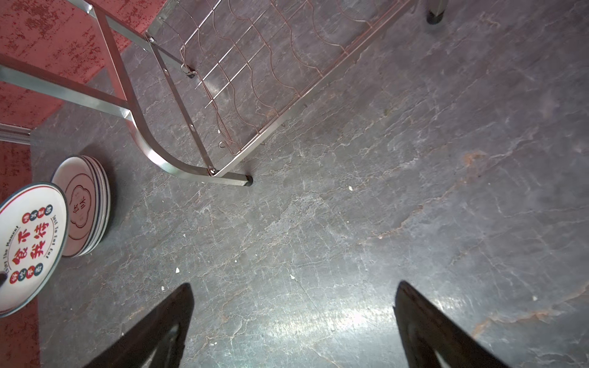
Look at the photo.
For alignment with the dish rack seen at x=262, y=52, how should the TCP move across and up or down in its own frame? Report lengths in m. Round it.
0.05 m to the left; 0.11 m up.

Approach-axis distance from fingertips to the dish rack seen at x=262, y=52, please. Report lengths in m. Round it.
0.32 m.

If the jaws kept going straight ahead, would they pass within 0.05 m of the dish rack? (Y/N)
N.

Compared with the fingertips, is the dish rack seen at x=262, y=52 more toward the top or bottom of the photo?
Top.

